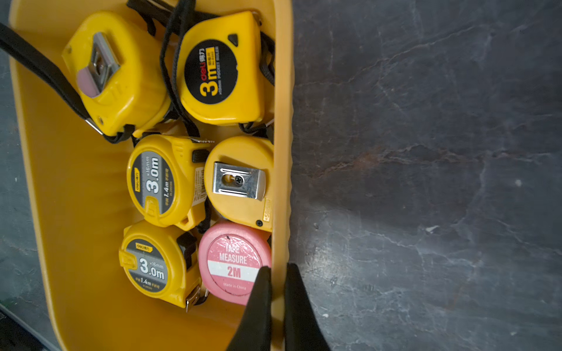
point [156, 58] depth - 0.12 m
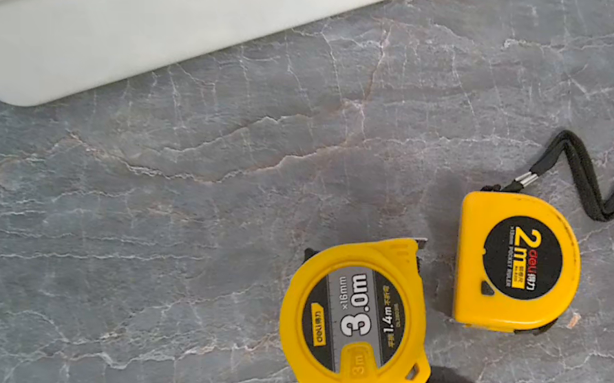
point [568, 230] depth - 0.18 m
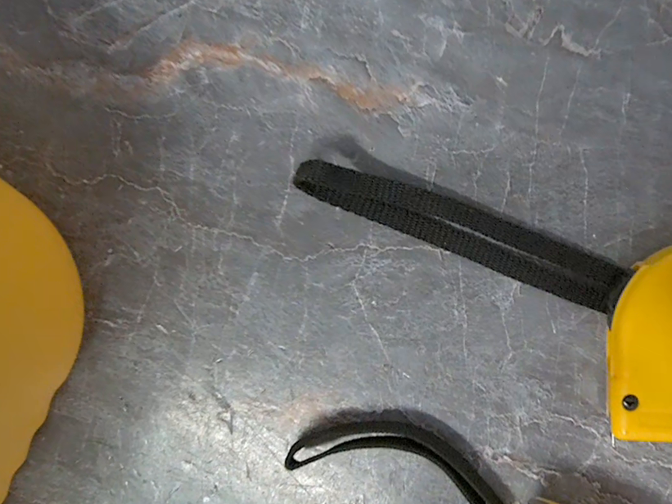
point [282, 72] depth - 0.19 m
